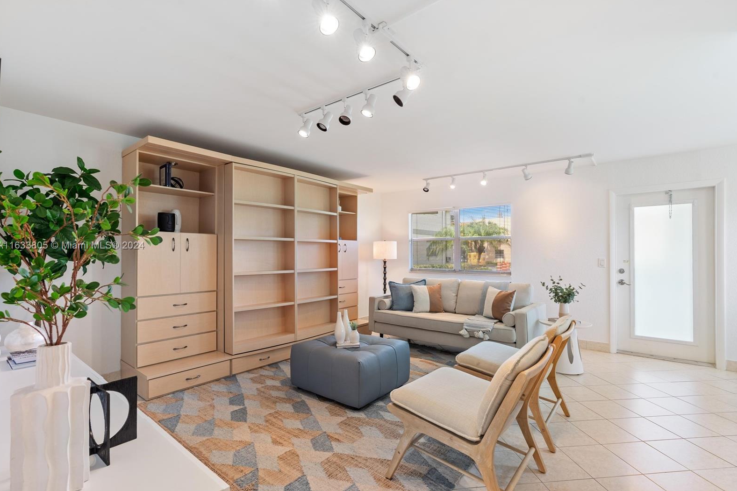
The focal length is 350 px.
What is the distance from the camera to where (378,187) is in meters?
6.38

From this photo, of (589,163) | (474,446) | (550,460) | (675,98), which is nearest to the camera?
(474,446)

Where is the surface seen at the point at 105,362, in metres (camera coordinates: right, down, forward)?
(-2.53, 1.12, 3.37)

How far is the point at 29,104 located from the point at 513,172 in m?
5.37

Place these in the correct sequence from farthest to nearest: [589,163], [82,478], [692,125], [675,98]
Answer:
1. [589,163]
2. [692,125]
3. [675,98]
4. [82,478]

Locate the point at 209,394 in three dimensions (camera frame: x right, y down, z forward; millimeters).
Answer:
(-1455, 1357, 3206)

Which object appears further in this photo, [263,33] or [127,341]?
[127,341]

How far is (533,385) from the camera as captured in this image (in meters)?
2.02

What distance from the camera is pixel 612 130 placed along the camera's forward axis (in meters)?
3.43

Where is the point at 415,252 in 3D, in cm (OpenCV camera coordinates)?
(87, 12, 654)

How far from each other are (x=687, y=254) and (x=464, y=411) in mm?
4156

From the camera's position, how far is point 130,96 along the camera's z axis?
2.69 metres

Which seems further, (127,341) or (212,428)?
(127,341)

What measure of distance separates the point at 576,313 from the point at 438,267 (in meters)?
2.22

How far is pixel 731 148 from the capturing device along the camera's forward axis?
12.9 feet

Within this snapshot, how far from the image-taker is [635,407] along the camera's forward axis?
2.99m

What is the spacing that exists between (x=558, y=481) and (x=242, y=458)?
1.90 m

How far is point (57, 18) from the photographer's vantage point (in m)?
1.84

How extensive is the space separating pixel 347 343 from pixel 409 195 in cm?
391

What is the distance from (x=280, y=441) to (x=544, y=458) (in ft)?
5.72

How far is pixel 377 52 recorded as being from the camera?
82.8 inches

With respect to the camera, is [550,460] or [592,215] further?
[592,215]

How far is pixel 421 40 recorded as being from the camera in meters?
2.00
